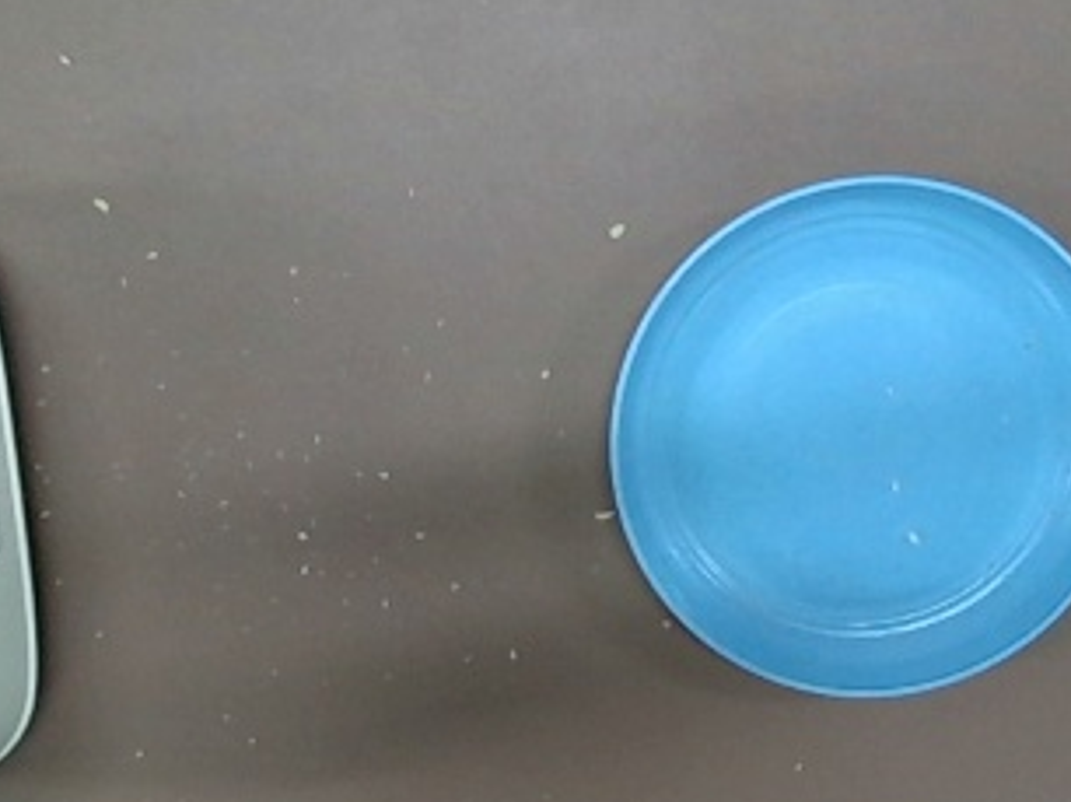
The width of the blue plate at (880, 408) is 198mm.
